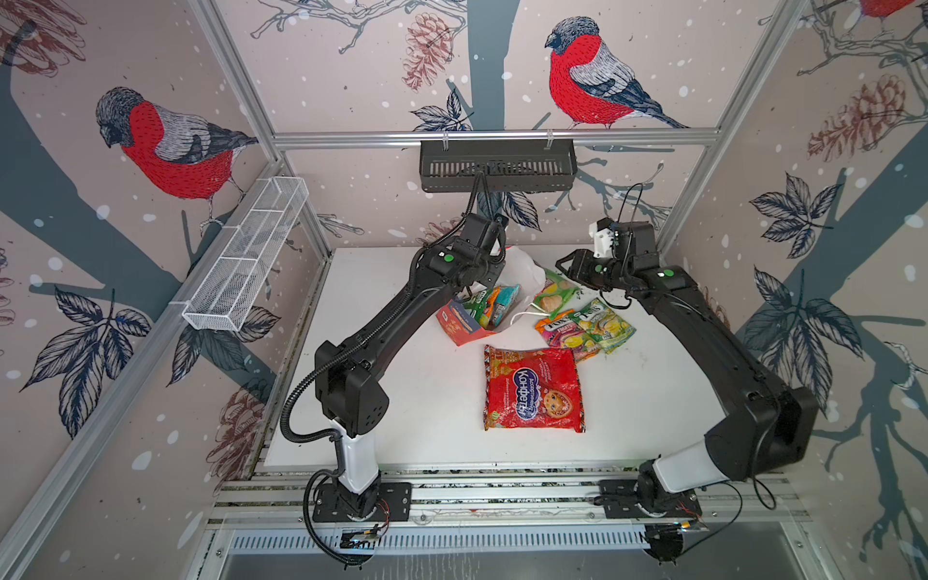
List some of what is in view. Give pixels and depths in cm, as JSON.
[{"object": "green yellow candy packet", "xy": [601, 321], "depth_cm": 99.0}, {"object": "red snack bag", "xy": [536, 387], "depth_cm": 85.3}, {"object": "black hanging basket", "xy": [502, 164], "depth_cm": 107.8}, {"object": "white wire mesh shelf", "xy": [223, 297], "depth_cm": 71.8}, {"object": "horizontal aluminium frame bar", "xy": [279, 138], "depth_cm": 94.3}]
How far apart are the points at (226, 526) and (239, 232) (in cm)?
62.1
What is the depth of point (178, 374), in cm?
67.6
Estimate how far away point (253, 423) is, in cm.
88.7
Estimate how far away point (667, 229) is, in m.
1.194
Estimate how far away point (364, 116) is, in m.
0.923
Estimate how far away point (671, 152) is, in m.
0.997
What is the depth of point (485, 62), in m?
0.842
